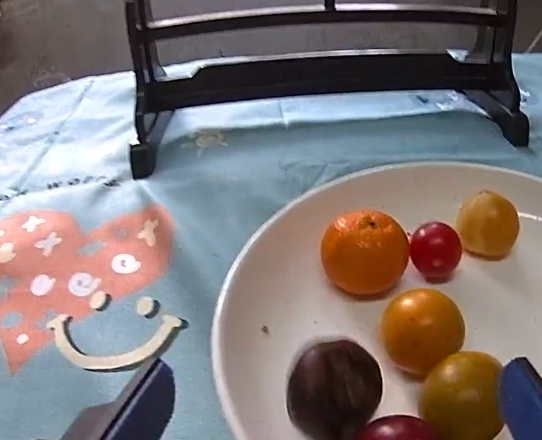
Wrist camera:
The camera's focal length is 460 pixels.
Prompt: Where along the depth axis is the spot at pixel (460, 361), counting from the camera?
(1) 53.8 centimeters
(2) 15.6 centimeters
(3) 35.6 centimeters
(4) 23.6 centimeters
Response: 2

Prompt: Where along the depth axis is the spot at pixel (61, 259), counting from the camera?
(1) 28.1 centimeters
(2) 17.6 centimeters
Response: 1

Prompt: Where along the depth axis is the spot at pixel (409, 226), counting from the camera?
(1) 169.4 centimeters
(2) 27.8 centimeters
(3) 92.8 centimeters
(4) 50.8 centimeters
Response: 2

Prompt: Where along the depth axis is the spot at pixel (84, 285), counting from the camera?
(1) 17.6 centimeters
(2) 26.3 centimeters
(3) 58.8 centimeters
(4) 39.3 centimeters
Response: 2

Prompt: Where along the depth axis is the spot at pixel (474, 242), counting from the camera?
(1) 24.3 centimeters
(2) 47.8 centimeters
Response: 1

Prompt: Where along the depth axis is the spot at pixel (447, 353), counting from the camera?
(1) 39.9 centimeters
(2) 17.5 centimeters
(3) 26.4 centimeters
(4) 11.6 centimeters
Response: 2

